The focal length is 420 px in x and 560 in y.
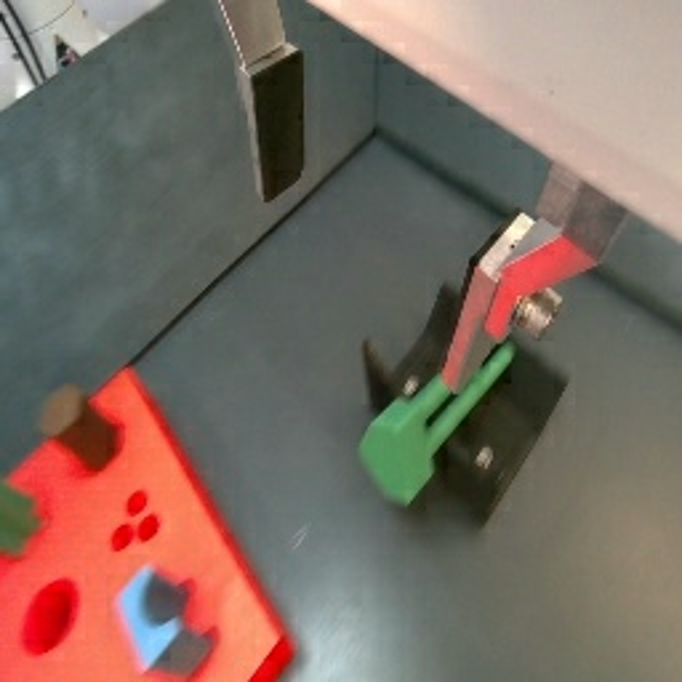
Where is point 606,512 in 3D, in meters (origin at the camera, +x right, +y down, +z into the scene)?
(0.204, 0.095, 0.309)

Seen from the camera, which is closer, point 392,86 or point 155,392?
point 155,392

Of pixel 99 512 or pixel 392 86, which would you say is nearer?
pixel 99 512

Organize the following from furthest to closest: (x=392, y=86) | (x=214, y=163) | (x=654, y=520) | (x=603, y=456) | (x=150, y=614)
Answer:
1. (x=392, y=86)
2. (x=214, y=163)
3. (x=603, y=456)
4. (x=654, y=520)
5. (x=150, y=614)

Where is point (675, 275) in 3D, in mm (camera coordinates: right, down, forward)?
(298, -44, 360)

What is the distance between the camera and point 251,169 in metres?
0.476

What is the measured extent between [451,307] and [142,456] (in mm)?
278

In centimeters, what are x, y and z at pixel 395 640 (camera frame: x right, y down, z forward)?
(4.4, 15.8, 29.4)

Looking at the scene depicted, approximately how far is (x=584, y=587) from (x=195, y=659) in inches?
10.37

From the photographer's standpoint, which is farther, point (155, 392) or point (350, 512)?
point (155, 392)

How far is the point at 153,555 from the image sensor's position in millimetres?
295

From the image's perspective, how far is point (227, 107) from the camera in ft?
1.515

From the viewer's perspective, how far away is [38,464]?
344mm

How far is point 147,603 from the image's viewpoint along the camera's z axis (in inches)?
9.30

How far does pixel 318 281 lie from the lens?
0.452m

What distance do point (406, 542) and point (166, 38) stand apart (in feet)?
1.441

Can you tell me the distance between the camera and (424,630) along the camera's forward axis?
0.294 meters

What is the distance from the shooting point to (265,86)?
0.119 metres

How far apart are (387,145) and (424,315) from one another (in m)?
0.212

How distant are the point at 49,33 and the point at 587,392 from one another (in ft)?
2.179

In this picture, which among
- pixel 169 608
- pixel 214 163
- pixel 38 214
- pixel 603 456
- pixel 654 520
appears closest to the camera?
pixel 169 608

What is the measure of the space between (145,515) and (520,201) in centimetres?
41.5

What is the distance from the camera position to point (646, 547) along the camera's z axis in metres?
0.295
